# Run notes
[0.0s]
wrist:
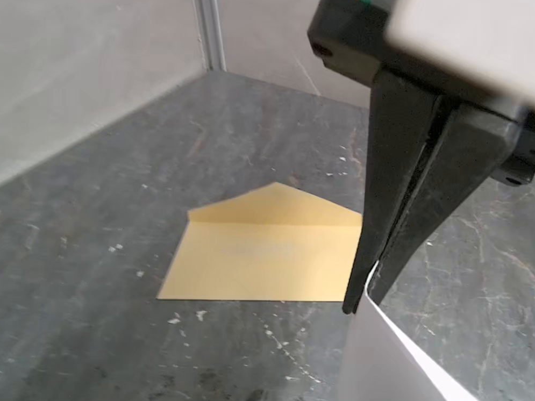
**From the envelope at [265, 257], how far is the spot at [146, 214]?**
0.172 m

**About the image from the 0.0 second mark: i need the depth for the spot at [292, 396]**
0.317 m

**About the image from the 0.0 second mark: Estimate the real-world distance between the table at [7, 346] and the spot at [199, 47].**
0.649 m

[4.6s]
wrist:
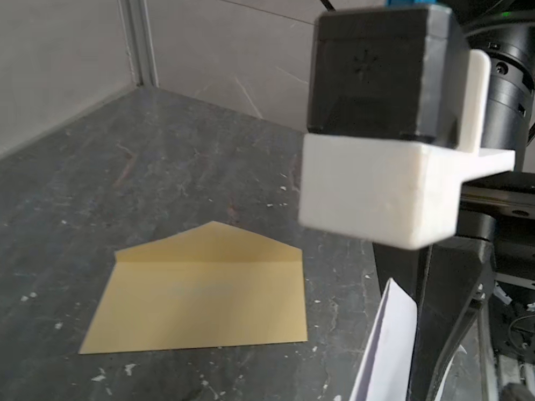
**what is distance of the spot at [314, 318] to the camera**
0.422 m

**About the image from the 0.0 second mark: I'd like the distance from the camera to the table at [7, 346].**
0.392 m

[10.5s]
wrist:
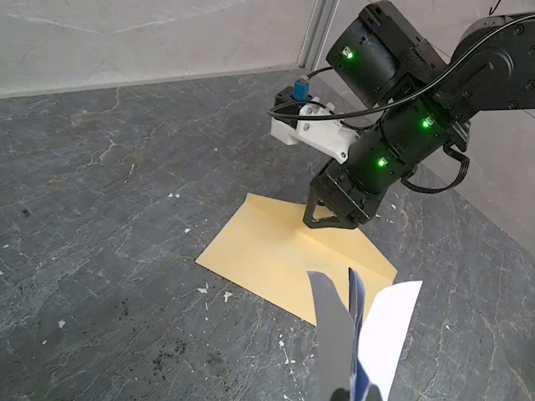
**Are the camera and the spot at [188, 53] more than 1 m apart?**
no

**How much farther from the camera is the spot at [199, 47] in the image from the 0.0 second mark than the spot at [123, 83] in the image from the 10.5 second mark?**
0.257 m

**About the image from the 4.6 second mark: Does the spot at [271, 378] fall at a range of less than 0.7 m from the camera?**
yes

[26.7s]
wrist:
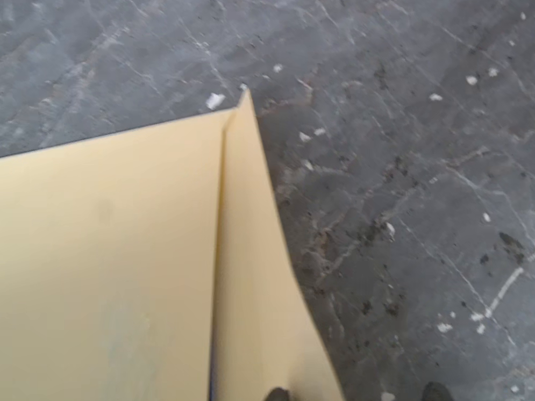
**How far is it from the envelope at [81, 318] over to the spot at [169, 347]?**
0.035 m

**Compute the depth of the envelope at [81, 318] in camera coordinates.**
0.144 m

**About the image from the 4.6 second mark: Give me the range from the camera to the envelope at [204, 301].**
0.444 m

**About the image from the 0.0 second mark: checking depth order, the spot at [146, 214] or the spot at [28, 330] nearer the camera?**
the spot at [28, 330]

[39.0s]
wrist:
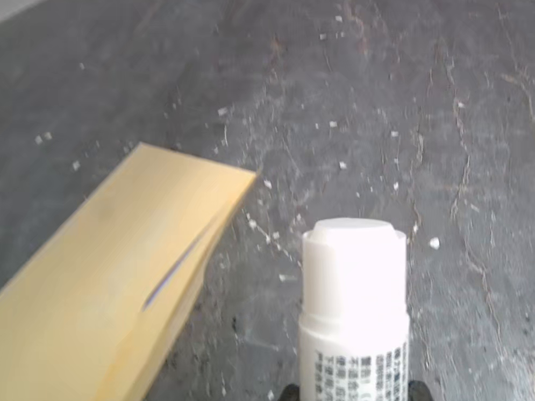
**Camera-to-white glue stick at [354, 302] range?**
0.069 m

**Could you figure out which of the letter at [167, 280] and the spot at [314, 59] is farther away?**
the spot at [314, 59]

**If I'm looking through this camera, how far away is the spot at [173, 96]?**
0.383 m

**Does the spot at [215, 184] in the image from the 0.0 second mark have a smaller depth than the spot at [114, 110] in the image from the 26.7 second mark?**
no

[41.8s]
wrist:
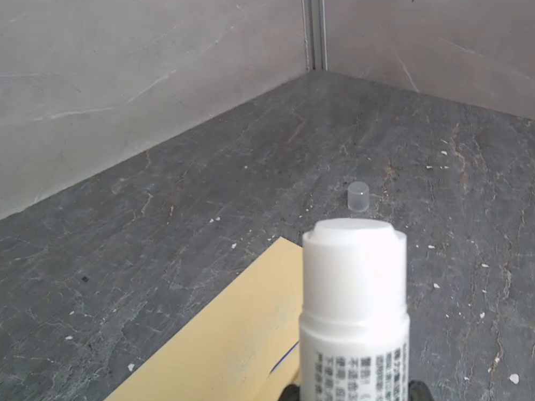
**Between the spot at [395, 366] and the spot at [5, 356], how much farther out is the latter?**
0.286 m

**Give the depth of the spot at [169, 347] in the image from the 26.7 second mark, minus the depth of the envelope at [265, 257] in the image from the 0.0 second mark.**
-0.309 m

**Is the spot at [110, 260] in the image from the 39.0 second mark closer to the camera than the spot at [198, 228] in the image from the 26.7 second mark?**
no

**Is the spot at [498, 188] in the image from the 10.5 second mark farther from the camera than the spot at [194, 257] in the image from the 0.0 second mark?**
yes

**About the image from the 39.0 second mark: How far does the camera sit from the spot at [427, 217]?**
0.245 m

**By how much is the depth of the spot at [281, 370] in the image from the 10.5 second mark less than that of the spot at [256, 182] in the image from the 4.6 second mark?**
0.263 m

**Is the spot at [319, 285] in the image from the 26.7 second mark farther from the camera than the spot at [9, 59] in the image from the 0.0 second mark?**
no

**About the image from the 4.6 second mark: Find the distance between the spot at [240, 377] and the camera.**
0.375 m

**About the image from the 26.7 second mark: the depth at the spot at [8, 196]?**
0.166 m

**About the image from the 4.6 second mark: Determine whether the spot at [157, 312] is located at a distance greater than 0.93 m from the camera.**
no

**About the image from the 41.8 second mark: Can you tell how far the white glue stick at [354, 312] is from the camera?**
0.068 m

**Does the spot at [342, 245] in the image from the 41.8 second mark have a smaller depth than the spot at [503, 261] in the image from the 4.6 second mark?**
yes

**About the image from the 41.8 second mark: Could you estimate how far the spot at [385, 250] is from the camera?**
0.069 m

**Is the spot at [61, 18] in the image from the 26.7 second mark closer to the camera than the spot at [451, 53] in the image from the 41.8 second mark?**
yes

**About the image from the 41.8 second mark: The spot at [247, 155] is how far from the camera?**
0.558 m

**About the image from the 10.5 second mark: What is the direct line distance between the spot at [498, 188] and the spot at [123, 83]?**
0.685 m

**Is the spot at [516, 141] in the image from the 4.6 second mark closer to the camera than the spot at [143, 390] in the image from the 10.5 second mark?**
yes

